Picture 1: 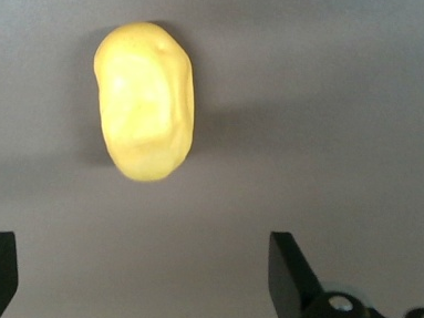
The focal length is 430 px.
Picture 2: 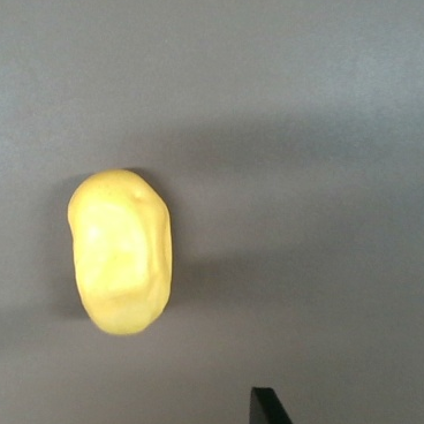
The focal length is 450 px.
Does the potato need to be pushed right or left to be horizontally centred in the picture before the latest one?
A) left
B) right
B
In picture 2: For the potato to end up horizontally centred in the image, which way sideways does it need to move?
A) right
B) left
A
